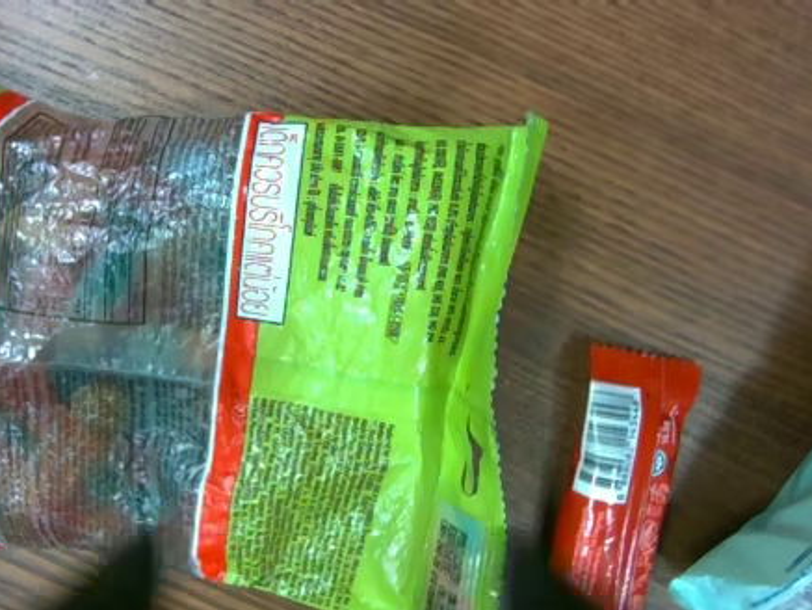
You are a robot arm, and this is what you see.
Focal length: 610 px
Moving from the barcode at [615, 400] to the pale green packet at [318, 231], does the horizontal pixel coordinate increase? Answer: no
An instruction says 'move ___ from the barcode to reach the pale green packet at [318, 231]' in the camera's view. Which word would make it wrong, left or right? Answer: right
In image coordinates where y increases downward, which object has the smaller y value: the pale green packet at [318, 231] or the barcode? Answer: the pale green packet
